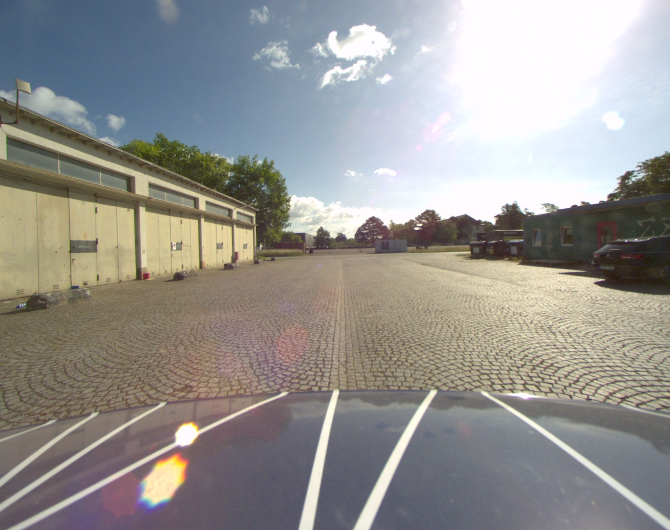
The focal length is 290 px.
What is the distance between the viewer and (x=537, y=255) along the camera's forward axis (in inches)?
761

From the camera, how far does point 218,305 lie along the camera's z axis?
829 cm

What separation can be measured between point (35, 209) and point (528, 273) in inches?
781

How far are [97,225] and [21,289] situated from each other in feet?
11.3

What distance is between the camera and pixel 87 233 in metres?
11.0

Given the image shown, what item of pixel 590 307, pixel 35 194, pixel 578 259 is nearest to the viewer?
pixel 590 307

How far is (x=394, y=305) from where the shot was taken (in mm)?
8027

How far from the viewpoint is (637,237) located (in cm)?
1293

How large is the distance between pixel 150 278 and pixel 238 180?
771 inches

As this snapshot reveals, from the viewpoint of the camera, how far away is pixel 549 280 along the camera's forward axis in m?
12.0

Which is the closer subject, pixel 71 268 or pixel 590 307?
pixel 590 307

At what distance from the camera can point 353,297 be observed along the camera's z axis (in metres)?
9.51

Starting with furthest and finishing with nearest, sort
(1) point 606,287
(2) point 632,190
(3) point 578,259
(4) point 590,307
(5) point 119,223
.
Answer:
(2) point 632,190, (3) point 578,259, (5) point 119,223, (1) point 606,287, (4) point 590,307

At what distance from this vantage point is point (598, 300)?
8057mm

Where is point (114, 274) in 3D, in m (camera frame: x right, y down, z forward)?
(-9.30, 0.39, 12.30)

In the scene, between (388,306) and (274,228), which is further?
(274,228)

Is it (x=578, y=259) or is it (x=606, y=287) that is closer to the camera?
(x=606, y=287)

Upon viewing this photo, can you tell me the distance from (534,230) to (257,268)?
1939 cm

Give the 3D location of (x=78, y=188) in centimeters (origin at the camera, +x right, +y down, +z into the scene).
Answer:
(-928, -276, 1033)

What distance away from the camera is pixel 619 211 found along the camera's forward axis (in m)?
13.0

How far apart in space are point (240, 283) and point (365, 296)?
6.16 meters

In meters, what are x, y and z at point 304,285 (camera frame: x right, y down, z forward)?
(-1.29, 0.83, 12.24)

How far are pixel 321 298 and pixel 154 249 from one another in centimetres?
1066
